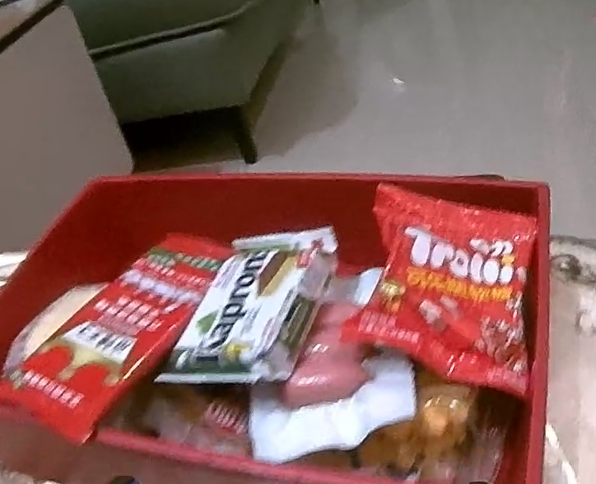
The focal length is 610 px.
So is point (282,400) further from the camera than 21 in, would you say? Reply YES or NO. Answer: NO
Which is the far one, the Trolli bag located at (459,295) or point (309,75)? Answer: point (309,75)
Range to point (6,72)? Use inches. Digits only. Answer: 23
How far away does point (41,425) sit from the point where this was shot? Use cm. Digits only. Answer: 23
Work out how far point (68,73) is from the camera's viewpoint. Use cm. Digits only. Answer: 71
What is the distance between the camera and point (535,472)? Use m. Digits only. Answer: 0.18
